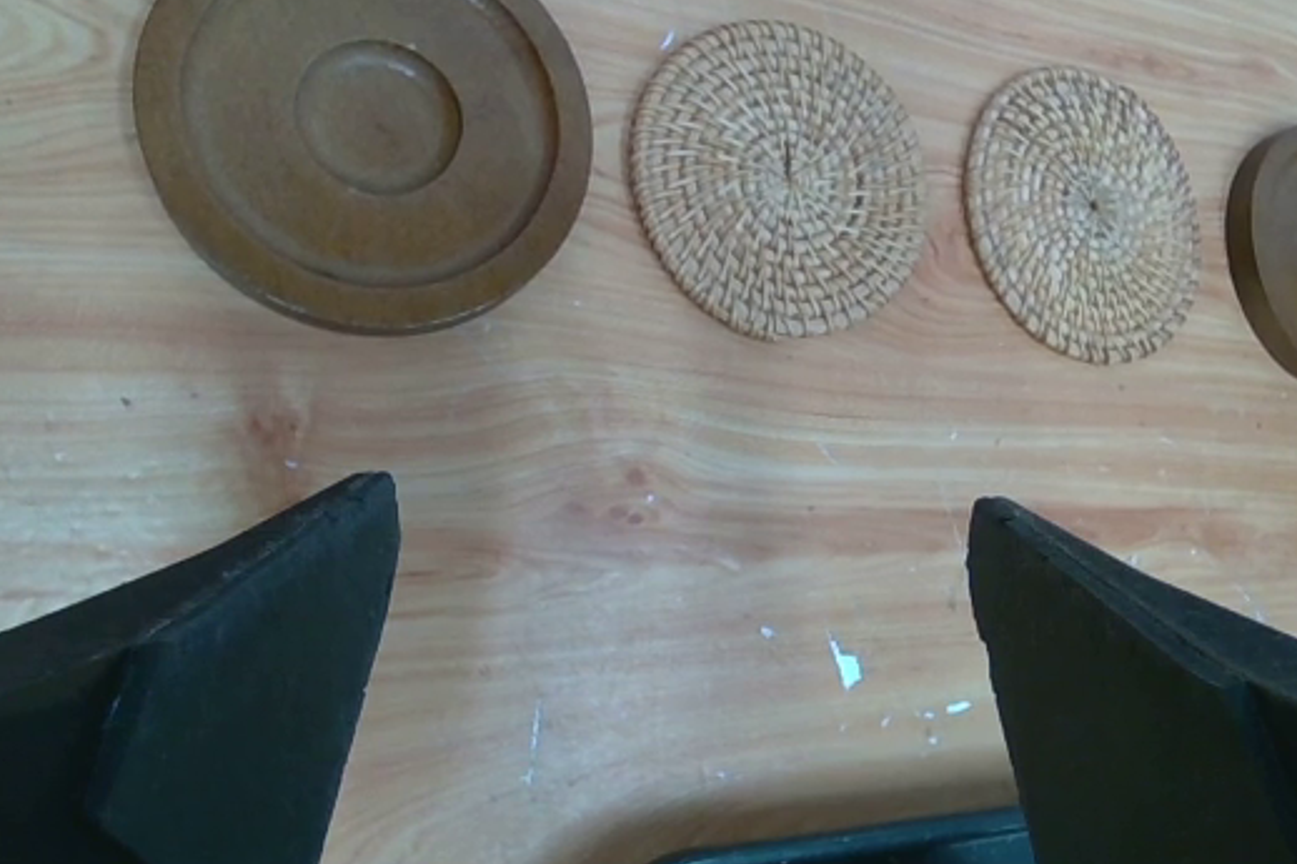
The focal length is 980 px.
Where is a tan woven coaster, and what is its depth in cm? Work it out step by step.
Position in the image: (777, 181)
Edge pixels: (739, 22), (816, 331)
Size in pixels = sqrt((816 - 739)^2 + (331 - 22)^2) = 318 px
Actual size ≈ 9.5 cm
Distance from the camera = focal length * actual size / size in pixels = 980 * 9.5 / 318 = 29.3 cm
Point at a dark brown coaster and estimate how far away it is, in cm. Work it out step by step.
Position in the image: (364, 116)
Edge pixels: (136, 120), (589, 120)
Size in pixels = 589 - 136 = 453 px
Actual size ≈ 10.9 cm
Distance from the camera = focal length * actual size / size in pixels = 980 * 10.9 / 453 = 23.6 cm
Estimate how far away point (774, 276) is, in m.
0.287
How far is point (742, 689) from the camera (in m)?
0.270
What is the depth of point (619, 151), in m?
0.278
